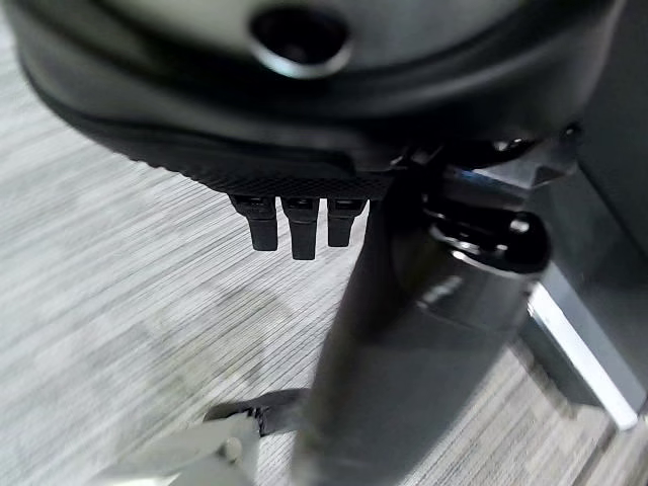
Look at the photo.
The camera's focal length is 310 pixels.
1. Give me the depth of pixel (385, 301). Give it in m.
It's 0.084 m away.
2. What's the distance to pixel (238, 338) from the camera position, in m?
About 0.595 m from the camera.
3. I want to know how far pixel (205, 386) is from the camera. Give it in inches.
Close to 22.2 in.
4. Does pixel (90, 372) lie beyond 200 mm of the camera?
yes
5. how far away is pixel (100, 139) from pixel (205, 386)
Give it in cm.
The distance is about 60.0 cm.
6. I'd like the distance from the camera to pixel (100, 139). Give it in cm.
The camera is 6.3 cm from pixel (100, 139).
